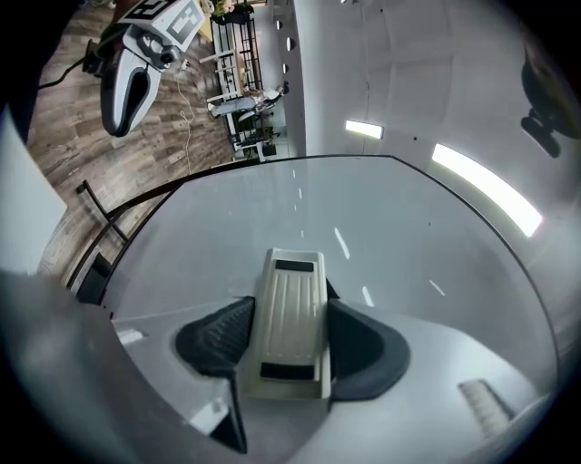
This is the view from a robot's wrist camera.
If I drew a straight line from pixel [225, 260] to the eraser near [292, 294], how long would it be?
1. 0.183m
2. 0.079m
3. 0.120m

3.

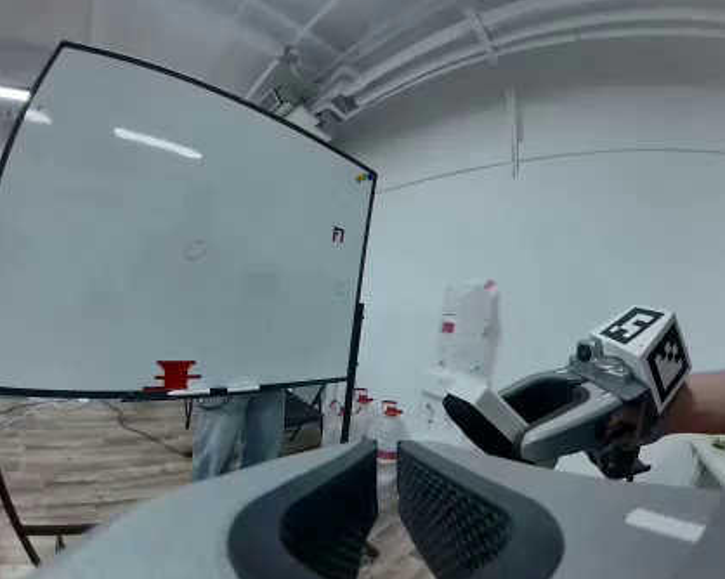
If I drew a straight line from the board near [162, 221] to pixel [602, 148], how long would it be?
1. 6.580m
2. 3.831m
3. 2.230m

3.

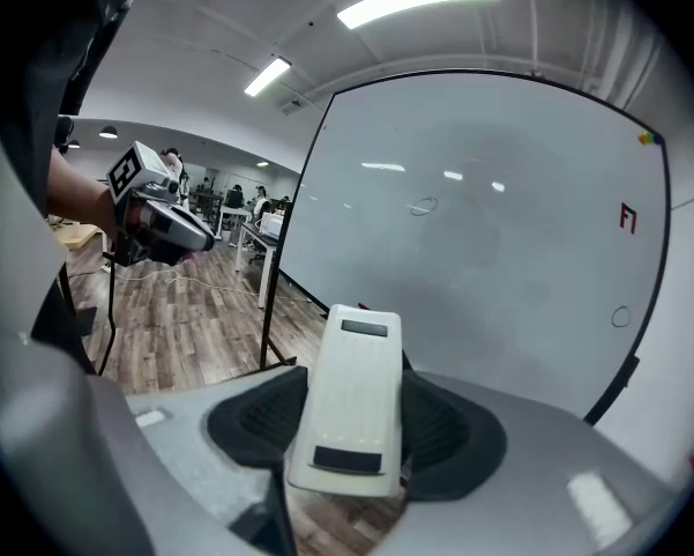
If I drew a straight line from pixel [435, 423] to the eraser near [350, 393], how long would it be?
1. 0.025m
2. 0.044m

2.

